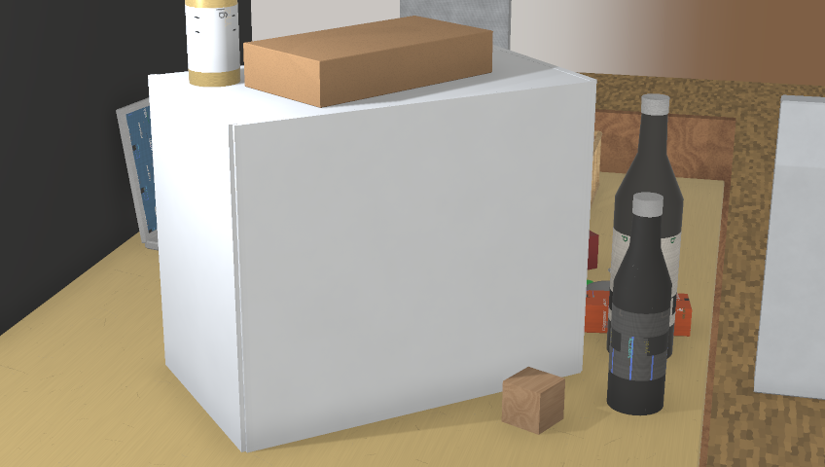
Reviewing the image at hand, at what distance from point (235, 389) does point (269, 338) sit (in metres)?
0.06

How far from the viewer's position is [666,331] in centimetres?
140.1

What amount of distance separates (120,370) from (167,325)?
7.8 cm

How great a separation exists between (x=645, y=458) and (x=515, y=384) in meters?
0.15

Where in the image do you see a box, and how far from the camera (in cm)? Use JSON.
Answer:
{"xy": [367, 59], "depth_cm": 131.7}

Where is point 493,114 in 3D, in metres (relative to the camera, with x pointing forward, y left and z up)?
(1.359, -0.082, 0.120)

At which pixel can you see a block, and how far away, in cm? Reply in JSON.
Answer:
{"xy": [533, 400], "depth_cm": 136.9}

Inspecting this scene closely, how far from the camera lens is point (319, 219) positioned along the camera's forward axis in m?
1.30

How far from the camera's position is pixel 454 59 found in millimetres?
1399

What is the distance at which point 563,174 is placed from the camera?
1424mm

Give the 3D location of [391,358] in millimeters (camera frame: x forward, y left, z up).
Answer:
(1387, 21, -128)

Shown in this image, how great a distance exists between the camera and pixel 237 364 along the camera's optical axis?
130.7cm

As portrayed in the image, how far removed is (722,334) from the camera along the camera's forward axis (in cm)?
329.7

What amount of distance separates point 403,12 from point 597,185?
97.24 inches

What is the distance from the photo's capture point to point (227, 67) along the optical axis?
137.1 centimetres

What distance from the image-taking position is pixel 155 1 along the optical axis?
6.408 feet

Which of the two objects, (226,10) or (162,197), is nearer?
(226,10)

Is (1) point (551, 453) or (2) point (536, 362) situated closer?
(1) point (551, 453)

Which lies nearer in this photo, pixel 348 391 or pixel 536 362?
pixel 348 391
